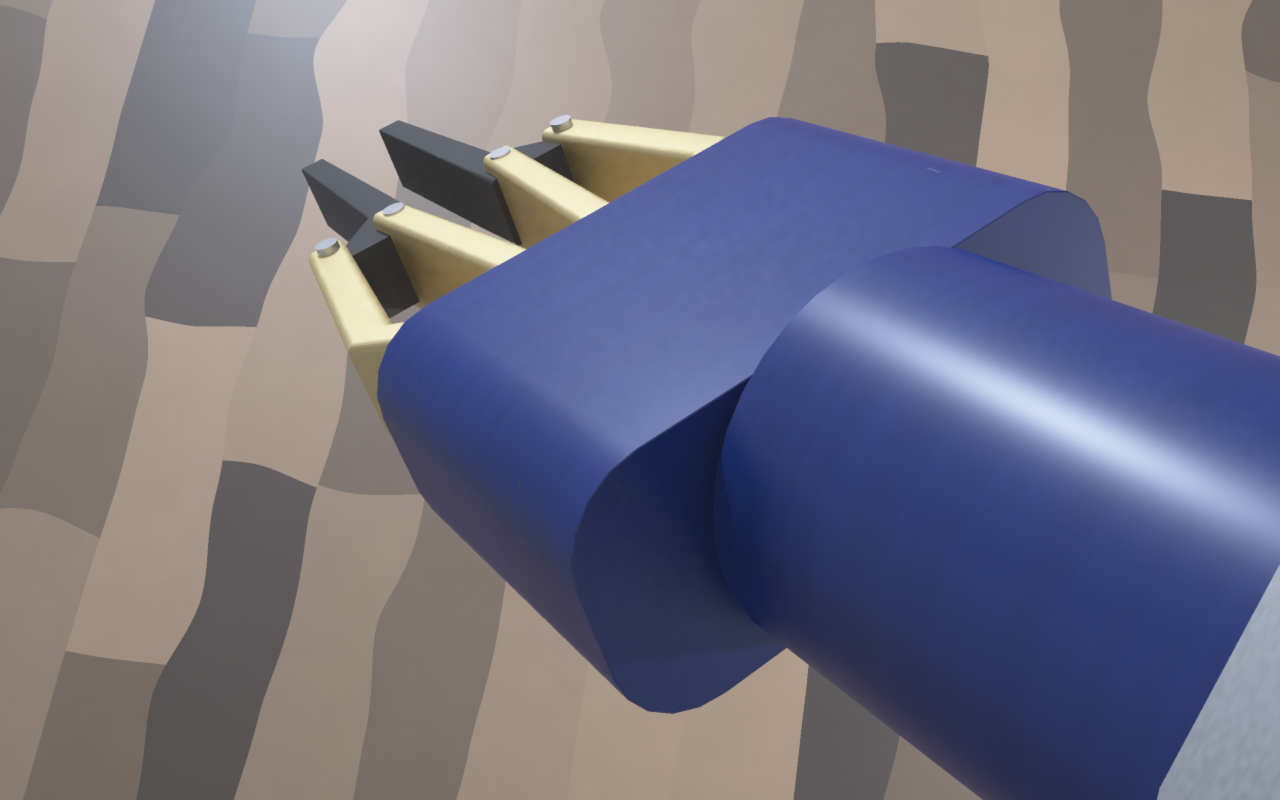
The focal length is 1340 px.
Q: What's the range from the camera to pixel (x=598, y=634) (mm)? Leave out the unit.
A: 160
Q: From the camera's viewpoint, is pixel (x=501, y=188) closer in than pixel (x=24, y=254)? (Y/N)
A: Y
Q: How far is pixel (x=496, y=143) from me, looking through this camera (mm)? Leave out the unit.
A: 733
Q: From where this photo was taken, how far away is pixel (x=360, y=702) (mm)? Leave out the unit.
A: 646
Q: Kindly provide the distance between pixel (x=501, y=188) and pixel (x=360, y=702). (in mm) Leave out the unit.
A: 433
